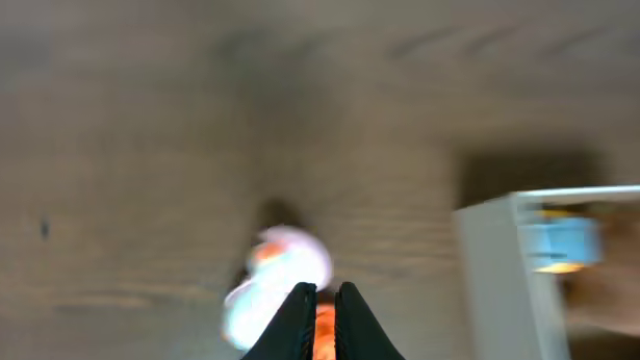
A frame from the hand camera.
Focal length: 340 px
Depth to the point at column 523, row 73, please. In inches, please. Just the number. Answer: 16.4
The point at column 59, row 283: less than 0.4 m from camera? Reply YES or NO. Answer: YES
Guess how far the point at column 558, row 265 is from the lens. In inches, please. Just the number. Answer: 11.3
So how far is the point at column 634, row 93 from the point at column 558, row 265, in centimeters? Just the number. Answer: 31.0
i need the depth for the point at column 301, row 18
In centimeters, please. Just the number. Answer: 39.2
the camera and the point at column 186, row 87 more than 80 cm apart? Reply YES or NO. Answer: NO
